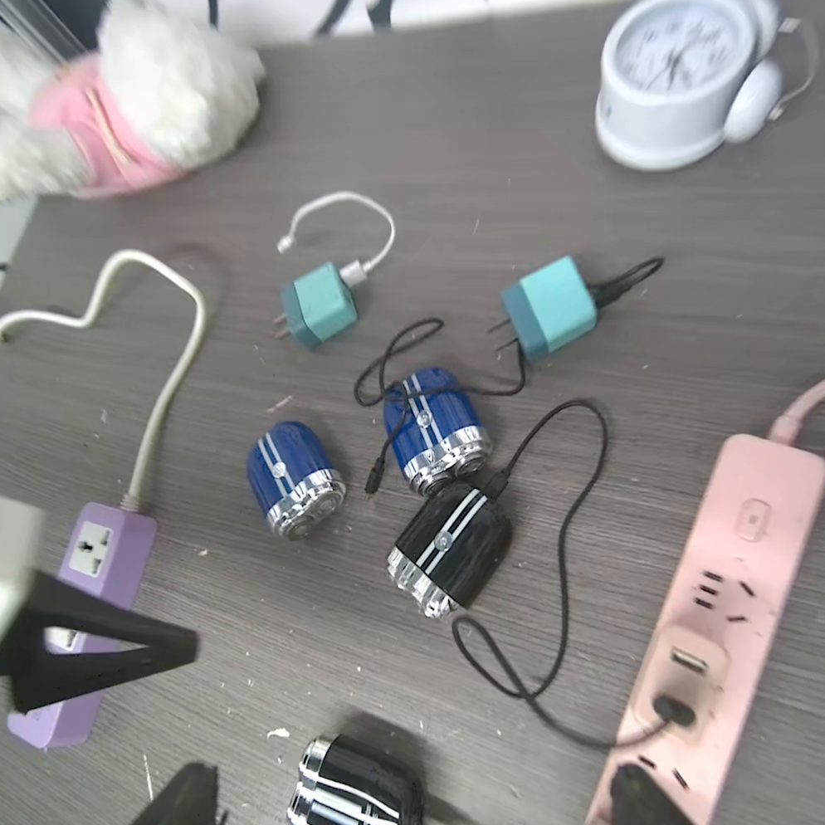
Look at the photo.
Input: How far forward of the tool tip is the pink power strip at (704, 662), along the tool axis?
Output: Something like 12.6 centimetres.
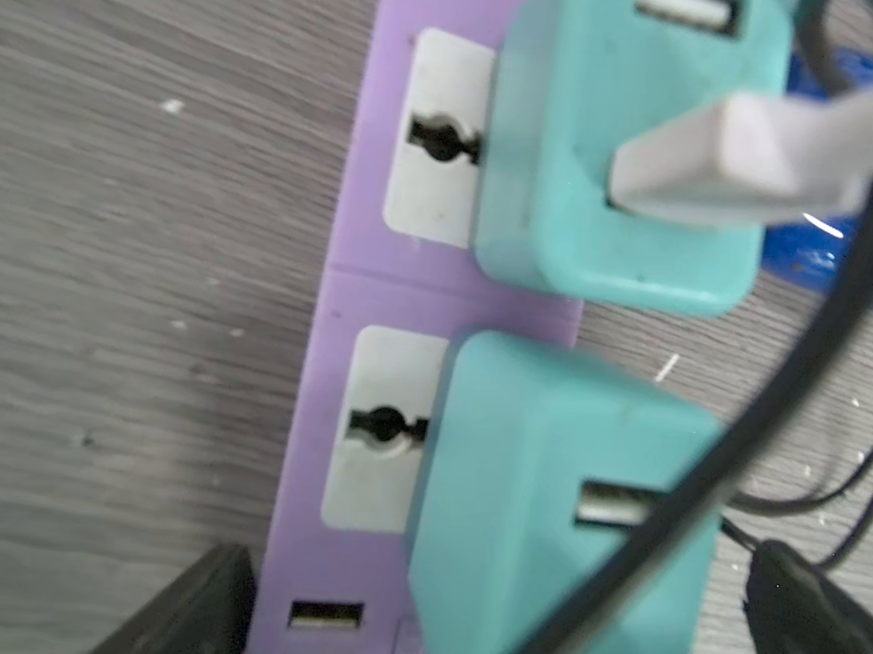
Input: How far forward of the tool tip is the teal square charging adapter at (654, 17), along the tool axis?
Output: Something like 0.7 centimetres.
